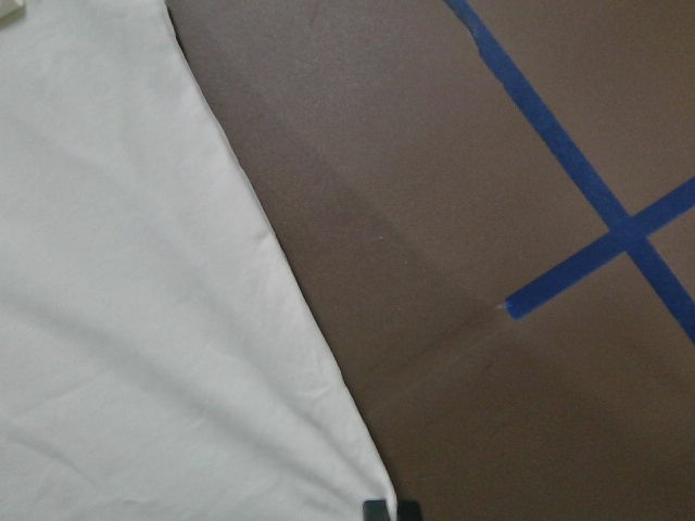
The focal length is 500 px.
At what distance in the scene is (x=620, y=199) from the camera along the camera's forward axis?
0.211 metres

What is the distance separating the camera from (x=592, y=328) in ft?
0.678

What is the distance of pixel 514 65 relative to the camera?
0.734 ft

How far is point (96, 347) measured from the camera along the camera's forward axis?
0.229m

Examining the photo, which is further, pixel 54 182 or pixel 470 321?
pixel 54 182

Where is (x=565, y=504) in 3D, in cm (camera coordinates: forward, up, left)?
(20.0, -9.8, -8.6)

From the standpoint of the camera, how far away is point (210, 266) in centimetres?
22.5

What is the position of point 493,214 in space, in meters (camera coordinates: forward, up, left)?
(0.217, 0.019, -0.063)

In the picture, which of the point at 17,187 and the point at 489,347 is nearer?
the point at 489,347

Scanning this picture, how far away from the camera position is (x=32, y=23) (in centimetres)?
25.6

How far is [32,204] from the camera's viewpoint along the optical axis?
0.242 m

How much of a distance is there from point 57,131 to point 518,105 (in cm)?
21.9

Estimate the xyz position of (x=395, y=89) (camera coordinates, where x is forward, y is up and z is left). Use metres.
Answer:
(0.229, 0.077, -0.021)

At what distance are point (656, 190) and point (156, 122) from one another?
22.5 centimetres

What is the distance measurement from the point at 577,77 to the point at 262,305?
0.170m

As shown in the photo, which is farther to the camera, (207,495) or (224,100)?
(224,100)

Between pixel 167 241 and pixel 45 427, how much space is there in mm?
101

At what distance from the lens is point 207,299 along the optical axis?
223 millimetres

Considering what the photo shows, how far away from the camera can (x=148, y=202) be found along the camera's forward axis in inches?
9.19

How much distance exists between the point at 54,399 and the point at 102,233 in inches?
3.10

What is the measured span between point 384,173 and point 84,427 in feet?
0.581
